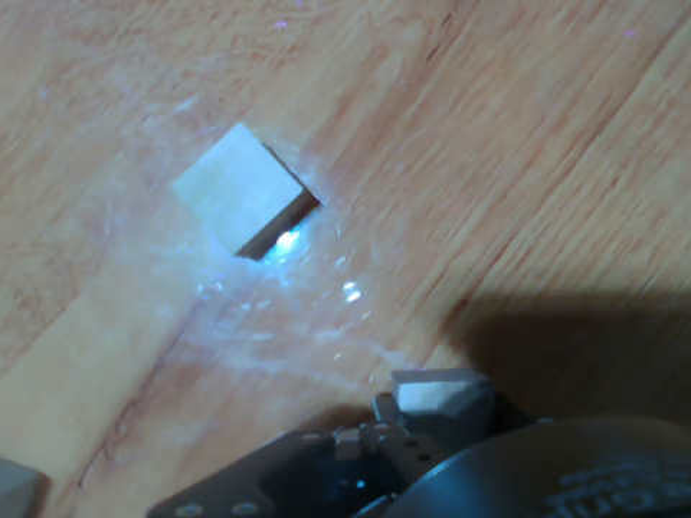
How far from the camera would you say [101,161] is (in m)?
0.227

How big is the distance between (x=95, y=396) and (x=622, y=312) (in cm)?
18.5

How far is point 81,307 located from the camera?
0.227 m

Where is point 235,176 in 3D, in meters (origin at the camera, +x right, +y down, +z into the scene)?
(-0.033, -0.025, 0.197)

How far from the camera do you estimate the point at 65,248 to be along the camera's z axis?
0.745 ft

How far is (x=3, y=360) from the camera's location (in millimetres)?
227

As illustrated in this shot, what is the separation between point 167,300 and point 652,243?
169 millimetres

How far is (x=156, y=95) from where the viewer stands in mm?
228

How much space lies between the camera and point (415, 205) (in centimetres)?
22.7

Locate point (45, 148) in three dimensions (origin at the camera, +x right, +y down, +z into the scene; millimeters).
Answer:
(-105, -39, 228)

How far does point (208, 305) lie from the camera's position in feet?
0.743

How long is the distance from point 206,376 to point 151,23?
0.410 feet

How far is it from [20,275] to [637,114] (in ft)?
0.726

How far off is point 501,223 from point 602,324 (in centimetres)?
4.9

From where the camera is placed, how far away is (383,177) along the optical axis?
8.94 inches

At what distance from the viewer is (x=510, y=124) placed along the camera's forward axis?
22.7 cm

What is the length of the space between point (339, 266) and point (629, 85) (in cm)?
11.8

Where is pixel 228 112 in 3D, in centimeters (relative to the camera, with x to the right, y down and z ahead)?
(-4.1, -5.1, 22.8)
